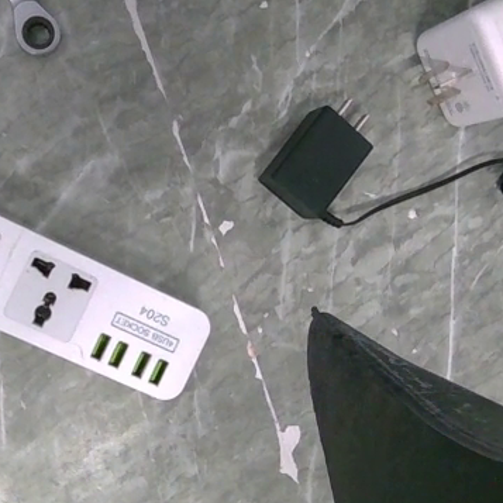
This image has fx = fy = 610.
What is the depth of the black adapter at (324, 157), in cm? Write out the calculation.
Real span ≈ 5.3 cm
Endpoints: (289, 205), (350, 123)
Apparent span = sqrt((350 - 289)^2 + (205 - 123)^2) = 102 px
Depth = focal length * real span / apparent span = 610 * 5.3 / 102 = 31.7 cm
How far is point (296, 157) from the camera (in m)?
0.309
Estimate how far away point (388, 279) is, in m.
0.349
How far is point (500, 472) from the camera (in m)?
0.063
